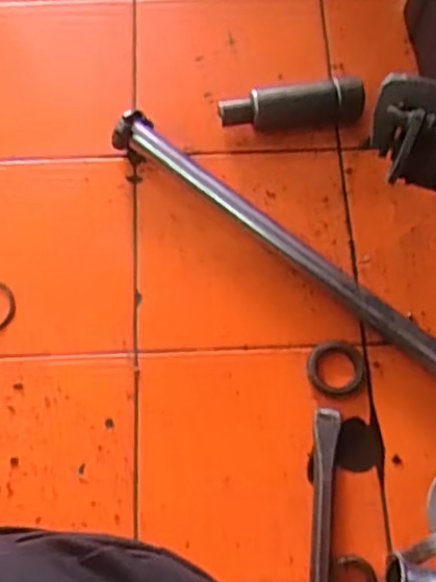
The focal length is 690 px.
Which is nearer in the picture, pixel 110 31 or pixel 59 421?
pixel 59 421

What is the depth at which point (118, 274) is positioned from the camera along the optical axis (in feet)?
2.065

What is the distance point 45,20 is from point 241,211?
334mm

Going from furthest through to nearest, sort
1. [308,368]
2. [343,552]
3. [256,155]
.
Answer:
1. [256,155]
2. [308,368]
3. [343,552]

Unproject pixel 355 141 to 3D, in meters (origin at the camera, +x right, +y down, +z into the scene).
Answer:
(0.134, -0.146, 0.681)

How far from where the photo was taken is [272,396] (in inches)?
23.13

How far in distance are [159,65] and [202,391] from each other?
13.69 inches

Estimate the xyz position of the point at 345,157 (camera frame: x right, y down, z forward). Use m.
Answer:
(0.125, -0.130, 0.680)

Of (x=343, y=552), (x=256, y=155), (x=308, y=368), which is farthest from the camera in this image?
(x=256, y=155)

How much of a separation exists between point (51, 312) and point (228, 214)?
184mm

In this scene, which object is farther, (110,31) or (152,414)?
(110,31)

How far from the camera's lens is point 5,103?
2.455 ft

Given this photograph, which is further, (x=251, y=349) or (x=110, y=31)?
(x=110, y=31)

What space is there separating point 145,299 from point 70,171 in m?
0.156

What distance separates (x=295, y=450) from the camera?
0.571 m

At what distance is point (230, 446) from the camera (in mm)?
573

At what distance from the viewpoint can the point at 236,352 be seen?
60.6cm

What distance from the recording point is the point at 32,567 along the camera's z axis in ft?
0.922

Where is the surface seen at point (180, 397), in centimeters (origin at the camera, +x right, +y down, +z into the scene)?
(-3.2, 9.1, 58.6)

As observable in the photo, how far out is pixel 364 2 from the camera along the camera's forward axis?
75.4cm

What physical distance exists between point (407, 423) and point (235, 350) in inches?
6.23

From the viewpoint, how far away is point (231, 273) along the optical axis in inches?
24.93

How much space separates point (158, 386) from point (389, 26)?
1.479ft
